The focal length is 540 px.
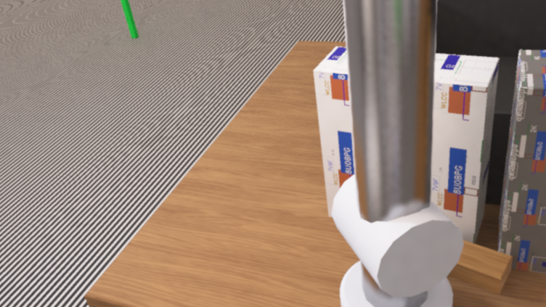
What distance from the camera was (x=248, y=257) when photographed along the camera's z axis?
604 millimetres

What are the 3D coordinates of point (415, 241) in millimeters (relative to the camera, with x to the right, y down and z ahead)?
(107, 66, 408)

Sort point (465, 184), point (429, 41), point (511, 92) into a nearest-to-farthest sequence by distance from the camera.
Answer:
point (429, 41)
point (465, 184)
point (511, 92)

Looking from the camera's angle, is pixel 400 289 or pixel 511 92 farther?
pixel 511 92

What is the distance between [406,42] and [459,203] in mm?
263

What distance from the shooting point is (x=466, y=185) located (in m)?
0.527

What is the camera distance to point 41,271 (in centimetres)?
172.4

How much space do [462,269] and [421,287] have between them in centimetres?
11.0

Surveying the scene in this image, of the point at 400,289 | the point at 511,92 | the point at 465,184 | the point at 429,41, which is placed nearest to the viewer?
the point at 429,41

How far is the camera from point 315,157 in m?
0.750

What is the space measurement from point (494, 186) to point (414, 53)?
12.89 inches

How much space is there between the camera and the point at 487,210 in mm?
614

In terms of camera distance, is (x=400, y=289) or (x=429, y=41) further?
(x=400, y=289)

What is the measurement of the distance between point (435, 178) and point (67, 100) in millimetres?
2576

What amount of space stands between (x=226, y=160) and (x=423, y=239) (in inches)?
16.19

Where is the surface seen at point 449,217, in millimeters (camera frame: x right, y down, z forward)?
(182, 66, 558)

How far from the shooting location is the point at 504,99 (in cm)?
80.1

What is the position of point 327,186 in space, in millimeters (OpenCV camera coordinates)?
(62, 37, 615)

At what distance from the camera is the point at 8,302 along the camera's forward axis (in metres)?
1.628

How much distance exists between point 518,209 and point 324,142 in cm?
19.9

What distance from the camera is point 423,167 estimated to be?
15.46 inches

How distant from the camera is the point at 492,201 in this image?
61.9 cm
